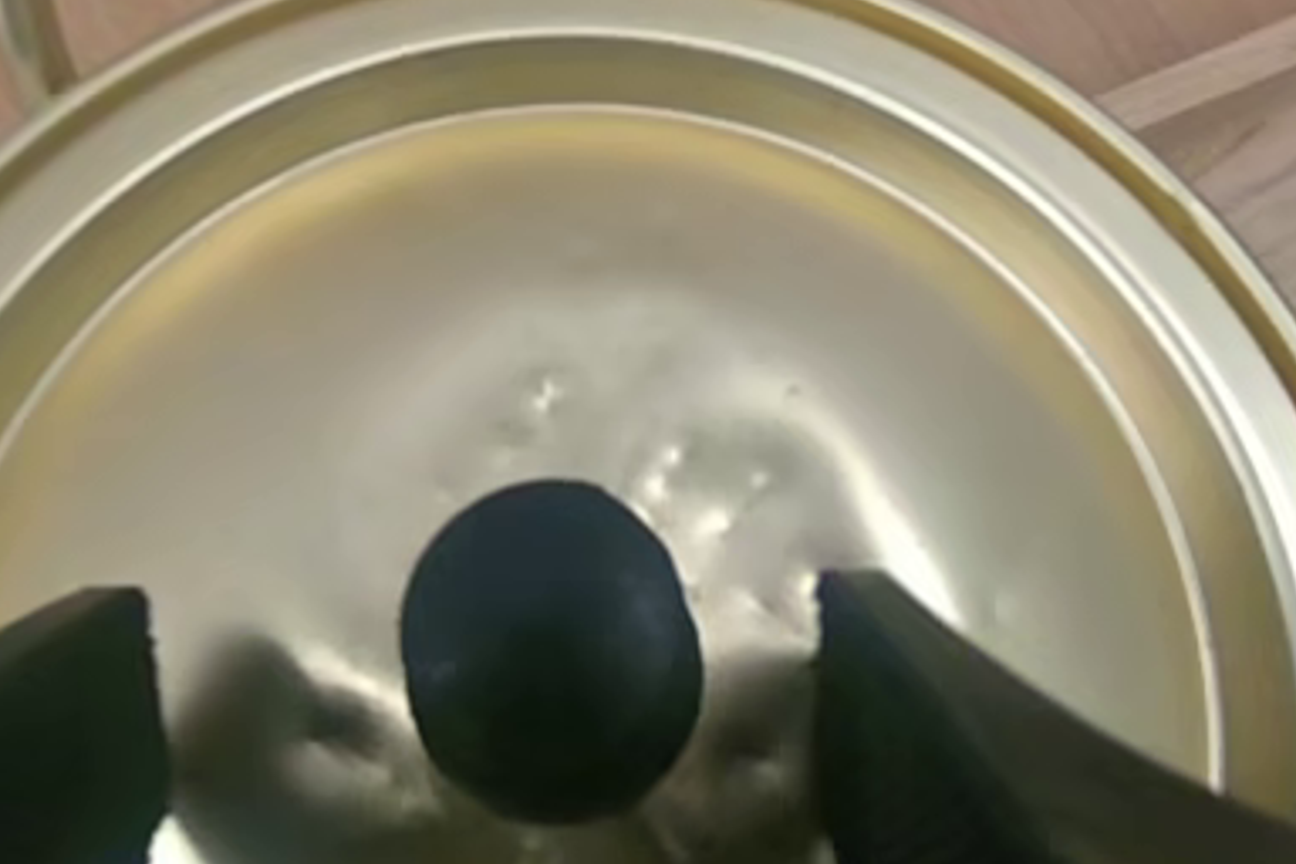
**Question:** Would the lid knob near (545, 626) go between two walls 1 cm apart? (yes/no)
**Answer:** No

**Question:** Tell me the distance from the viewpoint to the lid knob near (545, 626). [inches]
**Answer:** 4.1 in

